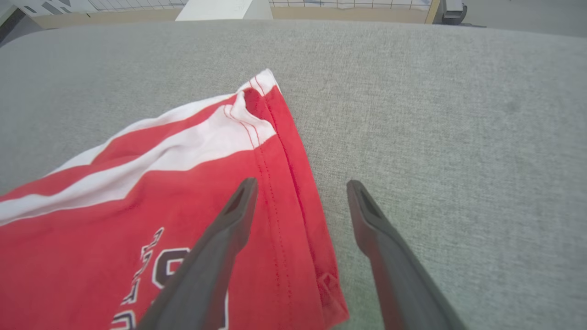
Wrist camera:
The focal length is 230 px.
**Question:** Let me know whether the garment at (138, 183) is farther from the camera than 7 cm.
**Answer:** Yep.

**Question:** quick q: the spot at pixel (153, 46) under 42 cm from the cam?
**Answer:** Yep.

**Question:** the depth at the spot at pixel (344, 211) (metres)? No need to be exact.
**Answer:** Approx. 0.13 m.

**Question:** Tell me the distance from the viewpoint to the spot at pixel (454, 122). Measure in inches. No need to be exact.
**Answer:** Approx. 6 in.

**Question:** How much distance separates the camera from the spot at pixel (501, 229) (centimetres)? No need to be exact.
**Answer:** Approx. 11 cm.

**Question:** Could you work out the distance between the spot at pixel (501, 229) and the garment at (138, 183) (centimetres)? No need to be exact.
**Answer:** Approx. 20 cm.

